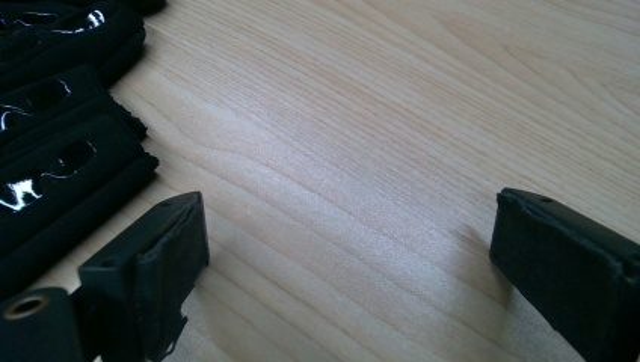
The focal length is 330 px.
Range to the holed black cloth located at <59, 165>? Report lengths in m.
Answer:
I'd say 0.097m.
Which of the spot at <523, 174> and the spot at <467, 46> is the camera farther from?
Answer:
Farther: the spot at <467, 46>
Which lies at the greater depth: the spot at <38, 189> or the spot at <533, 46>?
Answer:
the spot at <533, 46>
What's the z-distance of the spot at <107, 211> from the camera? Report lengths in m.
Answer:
It's roughly 0.103m from the lens.
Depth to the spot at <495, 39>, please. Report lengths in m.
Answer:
Roughly 0.146m.
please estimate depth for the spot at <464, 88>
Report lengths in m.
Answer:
Roughly 0.133m.
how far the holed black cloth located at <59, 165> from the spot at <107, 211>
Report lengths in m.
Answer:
I'd say 0.019m.
